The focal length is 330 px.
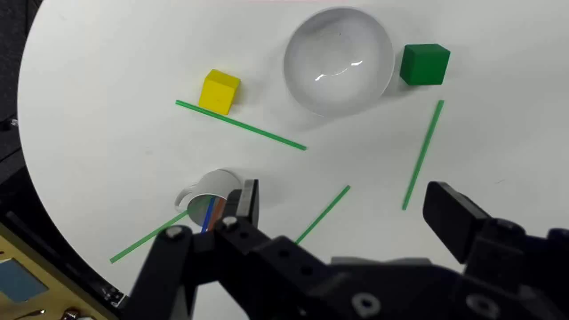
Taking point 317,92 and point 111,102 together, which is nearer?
point 317,92

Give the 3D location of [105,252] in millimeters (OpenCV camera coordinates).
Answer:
(-414, 208, 750)

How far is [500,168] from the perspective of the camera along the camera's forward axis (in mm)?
609

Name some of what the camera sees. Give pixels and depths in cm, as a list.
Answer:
- yellow cube [217, 95]: 49.3 cm
- shorter-looking stick [322, 214]: 68.0 cm
- green cube [424, 65]: 46.1 cm
- white bowl [340, 62]: 49.8 cm

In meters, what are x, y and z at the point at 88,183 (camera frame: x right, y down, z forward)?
(-0.393, 0.043, 0.649)

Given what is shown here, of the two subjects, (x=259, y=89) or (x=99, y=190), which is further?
(x=99, y=190)

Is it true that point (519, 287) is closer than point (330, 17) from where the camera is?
Yes

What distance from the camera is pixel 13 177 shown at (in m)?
1.194

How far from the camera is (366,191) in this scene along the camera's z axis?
646 mm

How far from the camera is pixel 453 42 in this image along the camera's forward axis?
0.490 meters

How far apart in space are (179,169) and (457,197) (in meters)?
0.561

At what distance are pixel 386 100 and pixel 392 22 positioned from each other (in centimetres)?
12.2

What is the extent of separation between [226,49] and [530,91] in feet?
1.623

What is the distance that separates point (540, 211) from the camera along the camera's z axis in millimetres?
662

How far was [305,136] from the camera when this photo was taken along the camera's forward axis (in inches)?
22.98

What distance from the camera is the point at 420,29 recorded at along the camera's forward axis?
480 mm

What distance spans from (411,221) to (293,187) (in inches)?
10.26

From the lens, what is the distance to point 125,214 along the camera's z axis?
69.0 cm
